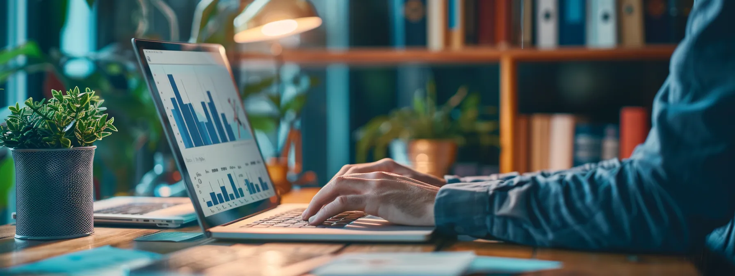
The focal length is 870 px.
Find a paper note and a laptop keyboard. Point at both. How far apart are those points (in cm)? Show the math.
Paper note: pixel (169, 236), depth: about 98.2 cm
Laptop keyboard: pixel (300, 224), depth: about 99.4 cm
Difference in the image plane: about 14.8 cm
Depth difference = 99.4 - 98.2 = 1.2 cm
Straight-line distance = sqrt(difference in the image plane^2 + depth difference^2) = sqrt(14.8^2 + 1.2^2) = 14.8 cm
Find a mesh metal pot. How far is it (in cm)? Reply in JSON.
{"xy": [53, 193], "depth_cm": 95.0}
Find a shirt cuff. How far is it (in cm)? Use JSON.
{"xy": [462, 209], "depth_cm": 93.6}
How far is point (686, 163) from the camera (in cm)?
86.8
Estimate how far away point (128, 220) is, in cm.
106.0
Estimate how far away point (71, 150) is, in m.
0.959
